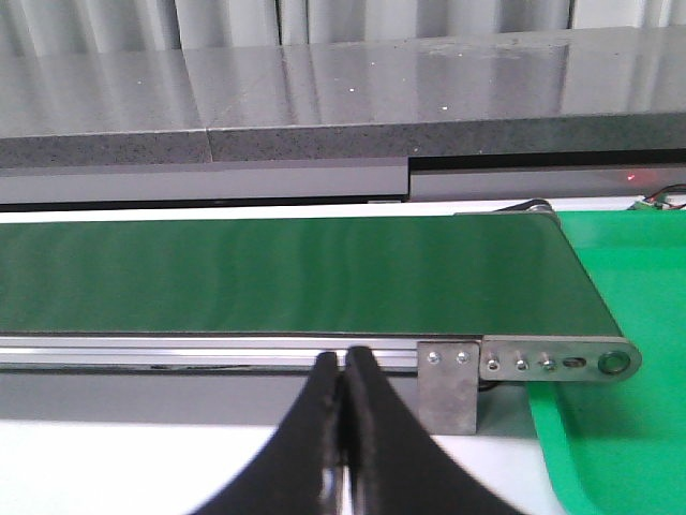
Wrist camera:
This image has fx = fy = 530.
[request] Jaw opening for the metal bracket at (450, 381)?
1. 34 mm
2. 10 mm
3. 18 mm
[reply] 1
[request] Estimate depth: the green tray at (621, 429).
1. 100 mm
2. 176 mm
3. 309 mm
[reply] 3
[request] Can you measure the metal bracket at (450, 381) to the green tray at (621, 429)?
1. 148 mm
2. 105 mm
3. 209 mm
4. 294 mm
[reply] 2
